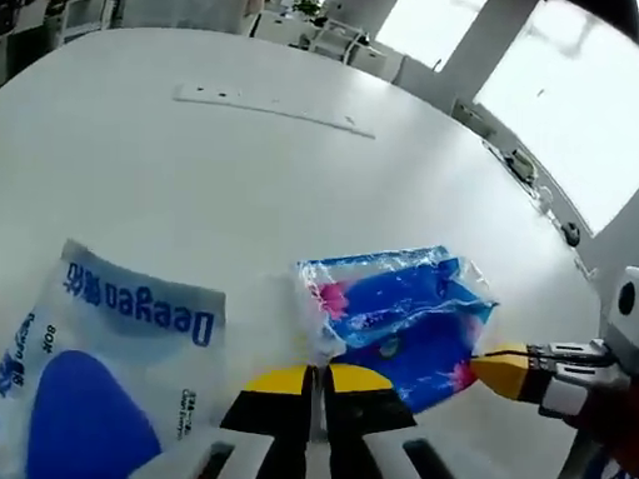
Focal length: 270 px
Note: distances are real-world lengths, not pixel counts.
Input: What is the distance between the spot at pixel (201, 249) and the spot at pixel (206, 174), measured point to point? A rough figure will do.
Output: It comes to 3in.
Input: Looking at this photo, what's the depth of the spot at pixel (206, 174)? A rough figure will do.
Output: That's 8in.
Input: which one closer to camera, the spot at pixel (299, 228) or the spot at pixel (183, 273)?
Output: The spot at pixel (183, 273) is the nearer one.
